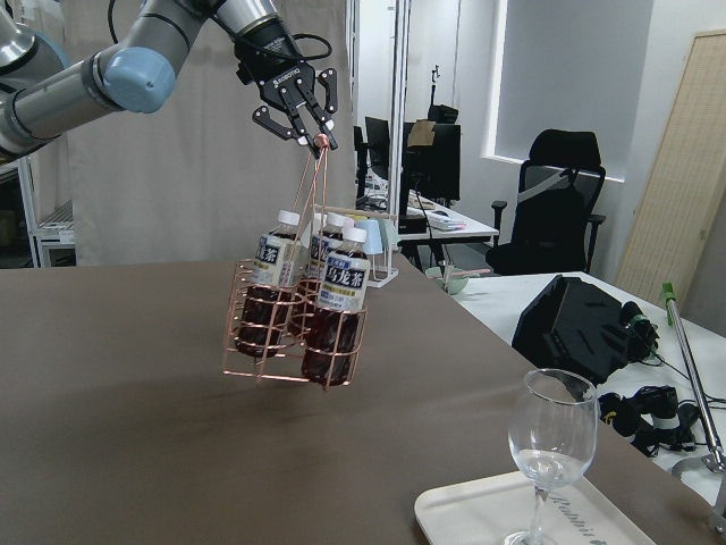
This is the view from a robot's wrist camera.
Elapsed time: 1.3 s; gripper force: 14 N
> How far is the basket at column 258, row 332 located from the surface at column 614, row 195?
Straight-line distance, the basket at column 258, row 332 to the surface at column 614, row 195: 3.11 meters.
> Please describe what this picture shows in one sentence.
A robotic arm holds a copper-coloured wire carrier of bottled dark drinks above a brown table, with a stemmed glass on a pale tray in the foreground and an office area behind.
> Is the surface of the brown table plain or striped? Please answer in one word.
Plain
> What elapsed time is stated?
1.3 s
